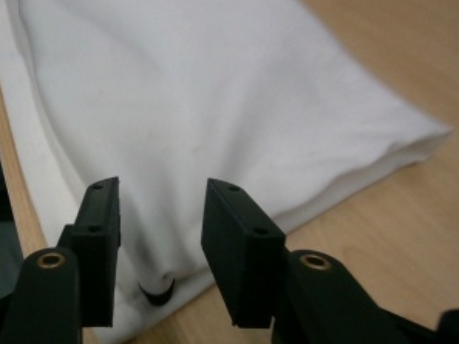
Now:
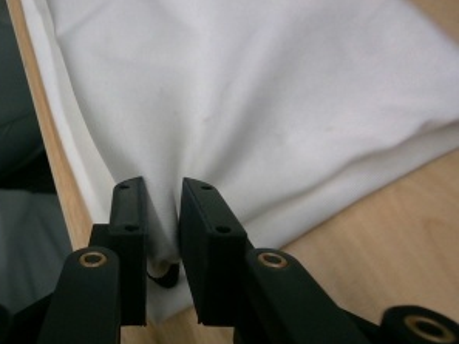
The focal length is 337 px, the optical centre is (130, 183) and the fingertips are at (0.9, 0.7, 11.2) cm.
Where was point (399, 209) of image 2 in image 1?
[323, 237]
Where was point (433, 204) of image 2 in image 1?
[351, 233]
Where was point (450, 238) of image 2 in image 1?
[364, 263]
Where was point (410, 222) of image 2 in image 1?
[332, 250]
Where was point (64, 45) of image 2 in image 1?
[42, 86]
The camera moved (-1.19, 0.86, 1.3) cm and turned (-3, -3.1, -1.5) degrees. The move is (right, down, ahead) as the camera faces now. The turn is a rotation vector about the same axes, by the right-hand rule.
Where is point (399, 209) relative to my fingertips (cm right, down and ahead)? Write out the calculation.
In image 1: (323, 237)
Lens distortion: small
Corrected for the turn = (323, 237) rotated by (3, 3.1, 1.5) degrees = (345, 226)
Parallax in x = 345 − 399 = -54 px
Pixels from centre = 345 − 130 = 215 px
Depth = (focal length × move right − pixels from centre × move ahead) ÷ parallax = (337 × (-1.19) − 215 × 1.3) ÷ (-54) = (-401.03 − 279.5) ÷ (-54) = -680.53 ÷ (-54) = 12.6 cm
Right of the camera = (x − centre x) × depth ÷ focal length = (399 − 130) × 12.6 ÷ 337 = 10.1 cm
Down from the camera = (y − centre y) × depth ÷ focal length = (209 − 183) × 12.6 ÷ 337 = 1.0 cm
Offset = (right, down, depth) − fingertips = (10.1, 1.0, 12.6) − (0.9, 0.7, 11.2) = (9.2, 0.3, 1.4) cm
Between the fingers? no
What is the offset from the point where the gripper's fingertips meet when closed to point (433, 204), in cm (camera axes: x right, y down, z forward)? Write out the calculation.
In image 1: (351, 233)
Lens distortion: small
Corrected for the turn = (351, 233) rotated by (3, 3.1, 1.5) degrees = (375, 223)
Parallax in x = 375 − 433 = -58 px
Pixels from centre = 375 − 130 = 245 px
Depth = (focal length × move right − pixels from centre × move ahead) ÷ parallax = (337 × (-1.19) − 245 × 1.3) ÷ (-58) = (-401.03 − 318.5) ÷ (-58) = -719.53 ÷ (-58) = 12.4 cm
Right of the camera ≈ 11.3 cm
Down from the camera ≈ 0.8 cm
Offset = (right, down, depth) − fingertips = (11.3, 0.8, 12.4) − (0.9, 0.7, 11.2) = (10.4, 0.1, 1.2) cm
Between the fingers? no
